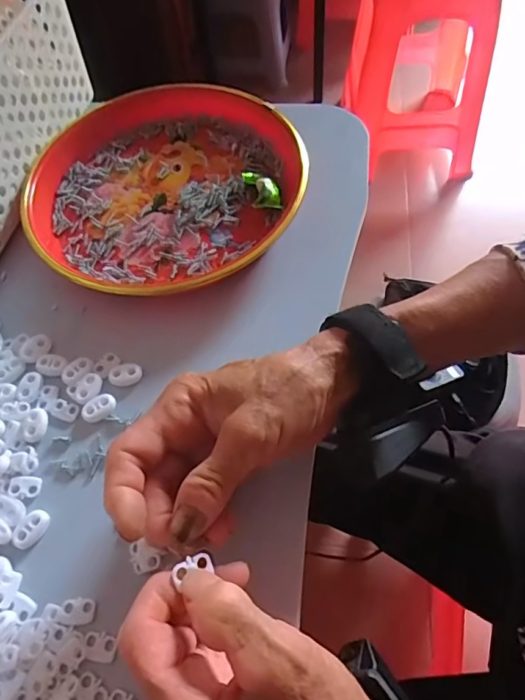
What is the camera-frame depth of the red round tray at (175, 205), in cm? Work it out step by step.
Opposite edges: (22, 189), (306, 189)
True size parallel to the image plane: about 23.1 cm
Apparent size = 306 - 22 = 284 px
Focal length: about 490 px
Distance = focal length * true size / apparent size = 490 * 23.1 / 284 = 39.9 cm
